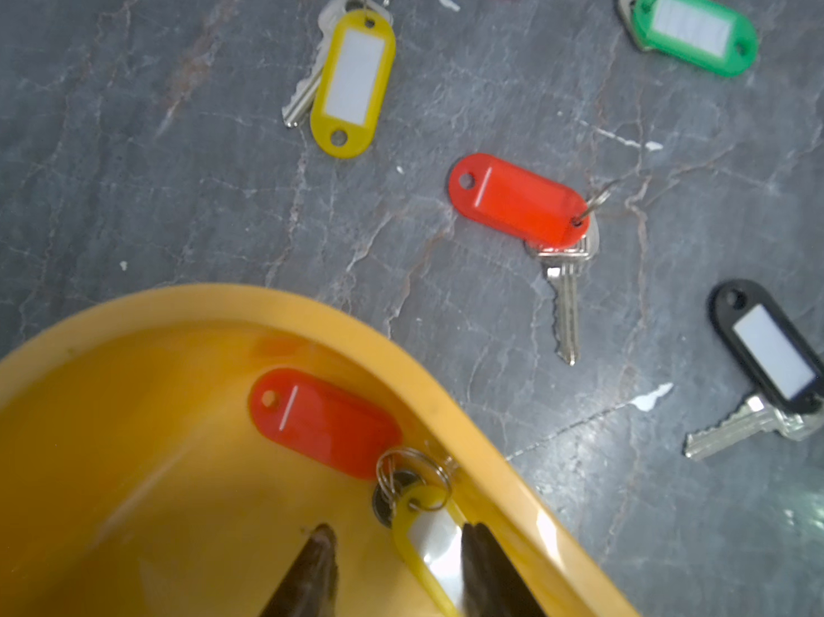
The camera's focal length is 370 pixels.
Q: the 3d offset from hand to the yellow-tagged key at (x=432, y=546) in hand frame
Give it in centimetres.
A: right by 1.0 cm / down by 1.9 cm / forward by 1.1 cm
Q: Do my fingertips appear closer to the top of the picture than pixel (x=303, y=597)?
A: yes
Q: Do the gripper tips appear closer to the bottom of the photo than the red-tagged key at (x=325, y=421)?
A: yes
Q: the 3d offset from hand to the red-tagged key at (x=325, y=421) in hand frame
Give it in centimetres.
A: left by 2.3 cm / up by 1.2 cm / forward by 2.9 cm
